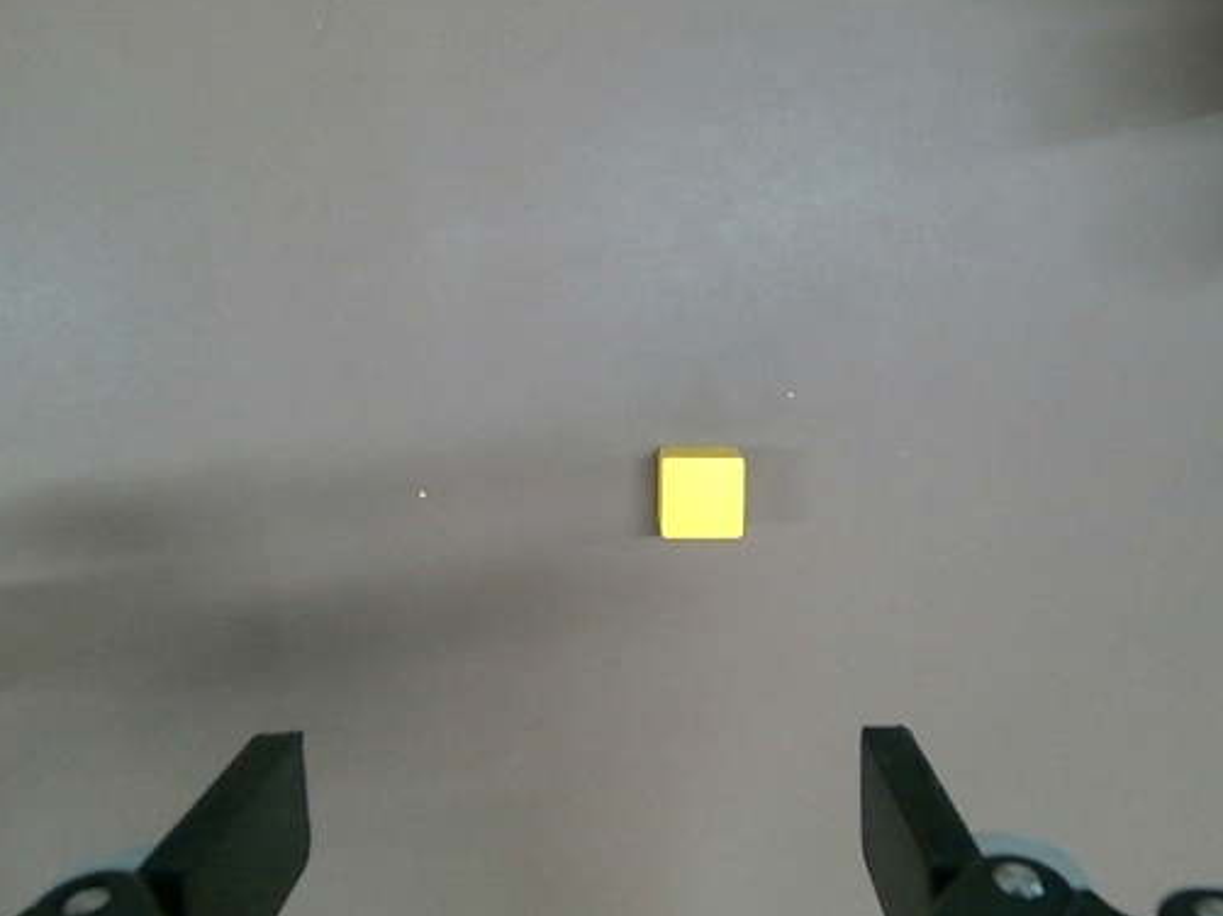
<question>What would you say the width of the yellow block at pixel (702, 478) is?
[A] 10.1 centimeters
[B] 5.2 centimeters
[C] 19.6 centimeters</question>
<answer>[B]</answer>
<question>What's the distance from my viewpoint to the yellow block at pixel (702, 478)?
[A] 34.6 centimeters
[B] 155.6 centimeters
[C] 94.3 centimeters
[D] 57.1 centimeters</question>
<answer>[D]</answer>
